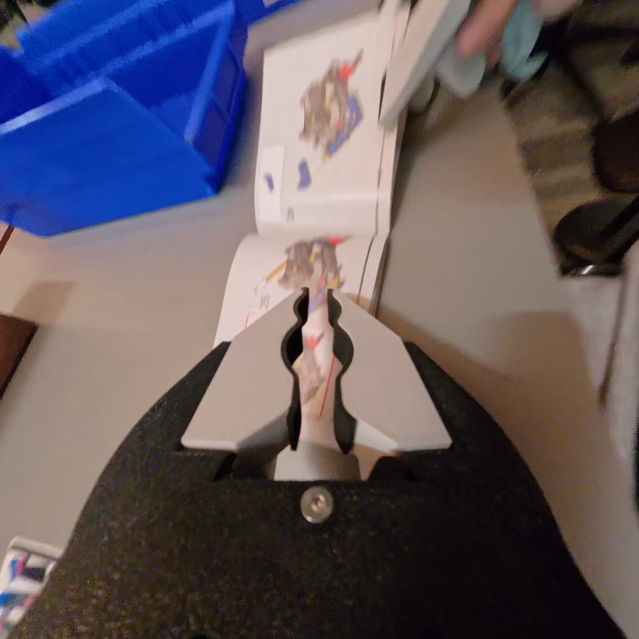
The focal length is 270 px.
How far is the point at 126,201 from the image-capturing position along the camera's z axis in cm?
26.4

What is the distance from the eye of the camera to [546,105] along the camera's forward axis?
102.8 centimetres

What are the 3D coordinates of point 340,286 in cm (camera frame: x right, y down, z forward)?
(1.4, -2.1, 17.2)

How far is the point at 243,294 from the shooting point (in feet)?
0.65

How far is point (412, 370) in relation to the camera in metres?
0.09

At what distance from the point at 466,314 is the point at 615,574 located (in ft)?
0.38

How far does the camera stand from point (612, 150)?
7.82 inches

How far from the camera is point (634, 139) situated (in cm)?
19.4

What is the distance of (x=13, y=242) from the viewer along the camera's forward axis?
1.165ft

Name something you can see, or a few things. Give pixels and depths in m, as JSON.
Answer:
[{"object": "instruction booklet", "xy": [321, 165], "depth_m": 0.189}]

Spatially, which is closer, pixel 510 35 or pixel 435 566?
pixel 435 566

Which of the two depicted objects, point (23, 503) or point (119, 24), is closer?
point (23, 503)

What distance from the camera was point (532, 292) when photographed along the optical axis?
0.471 feet

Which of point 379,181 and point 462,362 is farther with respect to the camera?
point 379,181

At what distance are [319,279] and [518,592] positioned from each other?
0.16 m

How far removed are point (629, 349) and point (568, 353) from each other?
0.301 feet

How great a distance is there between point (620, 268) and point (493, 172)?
0.18m

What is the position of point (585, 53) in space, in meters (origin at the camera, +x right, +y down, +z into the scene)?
(1.049, -1.047, 1.056)
